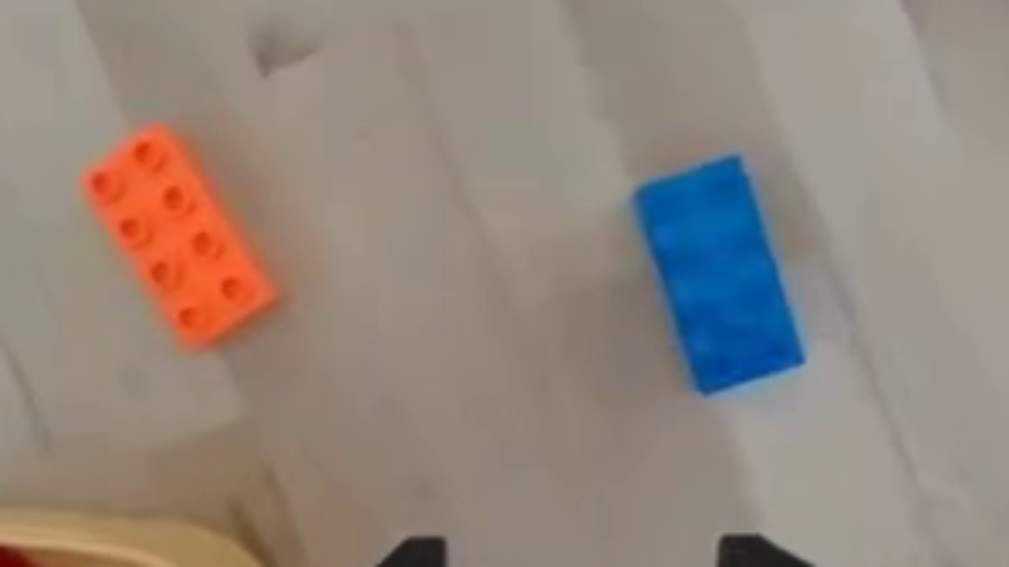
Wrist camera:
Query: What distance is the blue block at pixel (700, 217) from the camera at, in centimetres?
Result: 32.0 centimetres
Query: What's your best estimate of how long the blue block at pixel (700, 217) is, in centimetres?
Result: 6.3 centimetres
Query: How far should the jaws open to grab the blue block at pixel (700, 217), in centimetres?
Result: 3.2 centimetres
